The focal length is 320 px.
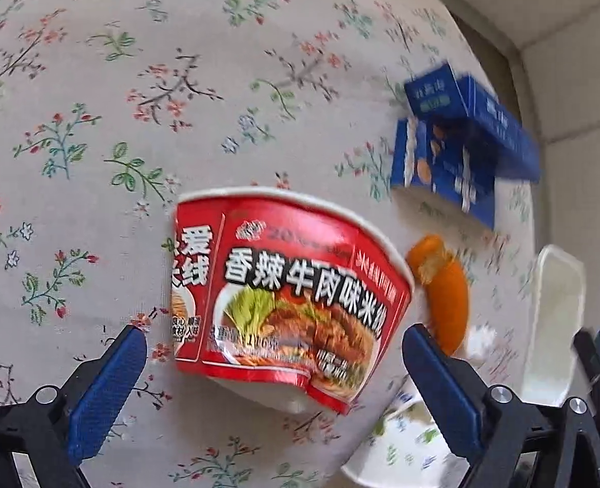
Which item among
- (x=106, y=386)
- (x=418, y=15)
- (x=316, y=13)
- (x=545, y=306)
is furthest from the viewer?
(x=545, y=306)

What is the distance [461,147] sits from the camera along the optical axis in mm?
221

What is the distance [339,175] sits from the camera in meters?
0.195

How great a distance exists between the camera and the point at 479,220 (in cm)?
22.1

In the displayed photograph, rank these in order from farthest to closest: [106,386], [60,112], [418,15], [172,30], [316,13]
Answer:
[418,15]
[316,13]
[172,30]
[60,112]
[106,386]

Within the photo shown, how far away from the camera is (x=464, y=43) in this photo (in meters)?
0.271

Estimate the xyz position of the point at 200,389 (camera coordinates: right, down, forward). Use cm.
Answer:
(-5.3, 7.9, 15.4)

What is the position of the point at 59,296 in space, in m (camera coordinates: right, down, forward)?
(-0.124, 0.028, 0.129)

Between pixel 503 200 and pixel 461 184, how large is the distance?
0.312 feet

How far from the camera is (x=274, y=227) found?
0.442ft

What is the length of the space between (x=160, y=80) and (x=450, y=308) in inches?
9.38

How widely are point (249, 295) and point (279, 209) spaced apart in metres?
0.040

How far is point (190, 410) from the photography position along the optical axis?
150 millimetres

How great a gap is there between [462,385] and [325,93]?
18.9 centimetres

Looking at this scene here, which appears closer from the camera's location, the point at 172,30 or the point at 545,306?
the point at 172,30

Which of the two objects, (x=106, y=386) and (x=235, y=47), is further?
(x=235, y=47)

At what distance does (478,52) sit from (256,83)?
37.01 inches

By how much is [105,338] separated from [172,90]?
144mm

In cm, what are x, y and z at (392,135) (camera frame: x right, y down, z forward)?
(6.8, -7.9, 21.6)

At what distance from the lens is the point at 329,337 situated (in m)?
0.128

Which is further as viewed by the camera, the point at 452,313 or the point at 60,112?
the point at 452,313

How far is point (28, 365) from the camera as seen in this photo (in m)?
0.116

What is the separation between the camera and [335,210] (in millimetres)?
142
